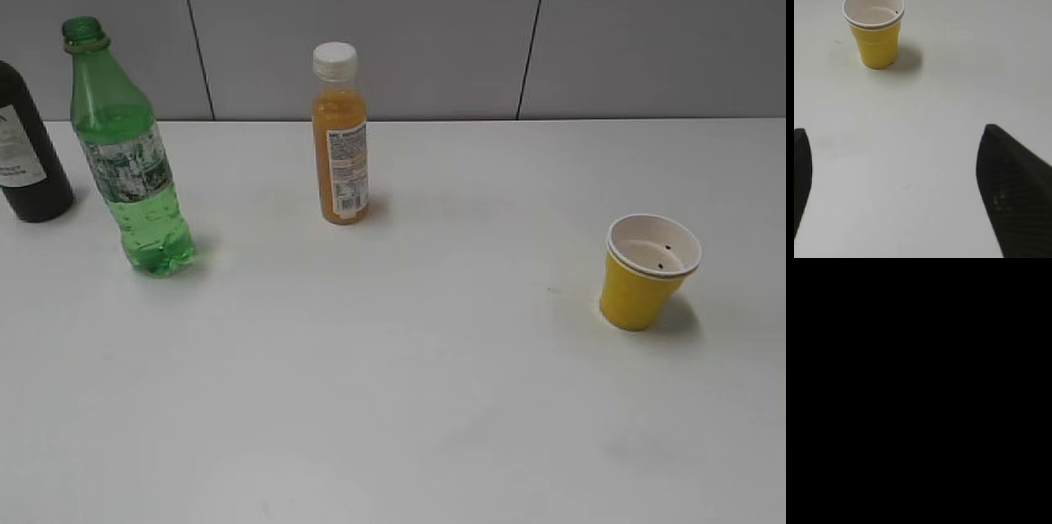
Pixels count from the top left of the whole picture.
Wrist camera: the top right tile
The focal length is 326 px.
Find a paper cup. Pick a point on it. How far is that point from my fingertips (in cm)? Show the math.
Where the fingertips would meet: at (895, 154), depth: about 12.1 cm
Paper cup: at (875, 28), depth: about 35.0 cm
Ahead = object depth - fingertip depth = 35.0 - 12.1 = 22.9 cm
Right of the fingertips: about -2.4 cm
Down from the fingertips: about -8.7 cm
Straight-line distance = sqrt(ahead^2 + right^2 + down^2) = sqrt(22.9^2 + (-2.4)^2 + (-8.7)^2) = 24.6 cm
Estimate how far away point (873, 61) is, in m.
0.406
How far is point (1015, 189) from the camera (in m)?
0.093
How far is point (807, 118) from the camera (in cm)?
37.9
